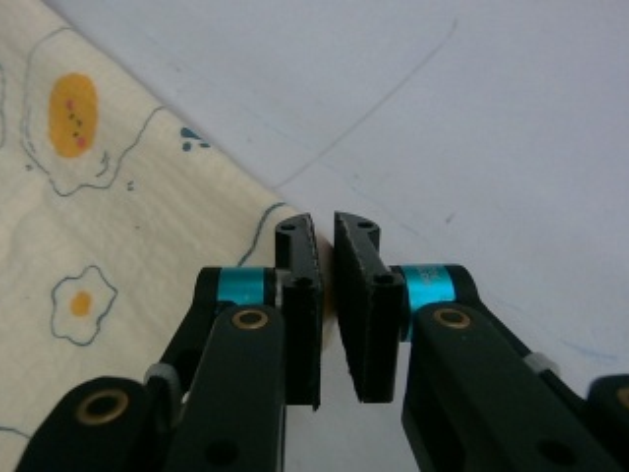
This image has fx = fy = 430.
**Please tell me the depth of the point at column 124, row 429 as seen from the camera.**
49 mm

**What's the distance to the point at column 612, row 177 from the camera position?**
156 mm

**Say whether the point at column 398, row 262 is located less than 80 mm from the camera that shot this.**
No

